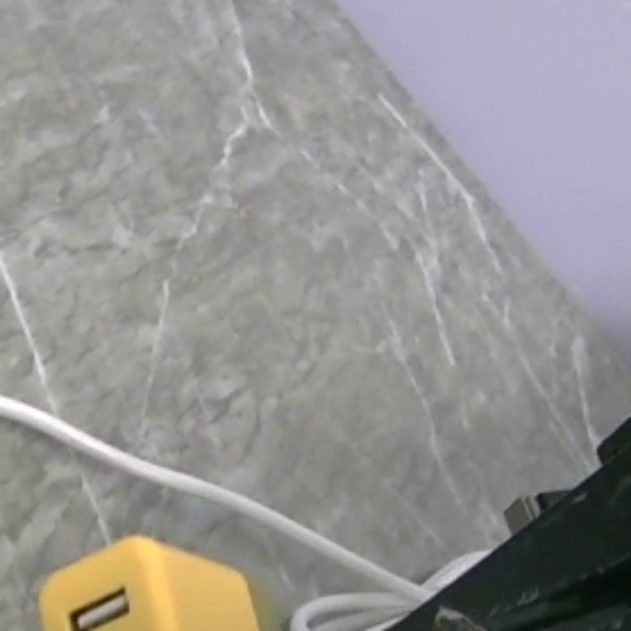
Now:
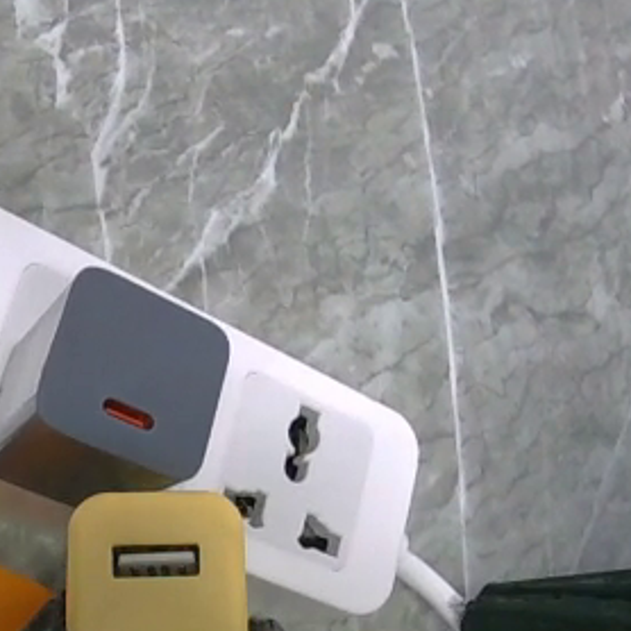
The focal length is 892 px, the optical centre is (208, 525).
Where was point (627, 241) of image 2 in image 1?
[134, 195]
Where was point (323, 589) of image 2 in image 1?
out of view
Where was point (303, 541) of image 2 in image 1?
out of view
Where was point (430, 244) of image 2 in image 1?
out of view
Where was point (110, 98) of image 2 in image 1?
out of view
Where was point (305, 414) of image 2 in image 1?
out of view
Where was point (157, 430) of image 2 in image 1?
out of view
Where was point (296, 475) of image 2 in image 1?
out of view
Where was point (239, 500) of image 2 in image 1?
out of view
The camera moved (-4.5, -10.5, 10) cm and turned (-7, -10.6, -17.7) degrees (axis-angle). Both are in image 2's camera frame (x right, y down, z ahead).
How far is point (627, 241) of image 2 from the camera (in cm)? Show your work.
Match in image 1: (134, 195)
Lens distortion: small
With the camera's turn undone = (134, 195) rotated by (7, 10.6, 17.7) degrees = (427, 80)
Shift in x = 427 − 627 = -200 px
Pixels from centre = 427 − 208 = 219 px
Depth = (focal length × move right − pixels from centre × move ahead) / shift = (892 × (-4.5) − 219 × 10) / (-200) = (-4014 − 2190) / (-200) = -6204 / (-200) = 31.0 cm
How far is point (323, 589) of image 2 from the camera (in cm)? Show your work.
Match in image 1: out of view, so can't triangulate
Depth by eye ≈ 18.7 cm
